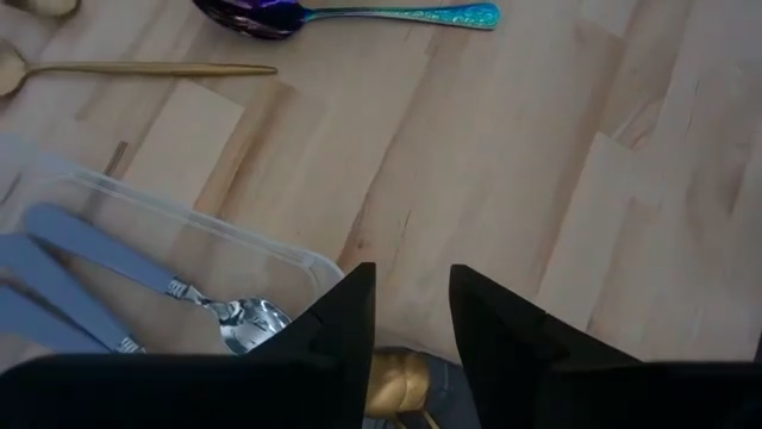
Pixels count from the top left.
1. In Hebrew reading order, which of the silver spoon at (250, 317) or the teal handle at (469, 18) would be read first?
The teal handle.
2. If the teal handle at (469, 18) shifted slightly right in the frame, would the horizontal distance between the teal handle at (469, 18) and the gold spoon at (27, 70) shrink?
No.
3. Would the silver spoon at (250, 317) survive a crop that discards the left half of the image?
No.
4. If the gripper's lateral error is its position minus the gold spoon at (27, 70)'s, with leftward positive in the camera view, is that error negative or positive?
Negative.
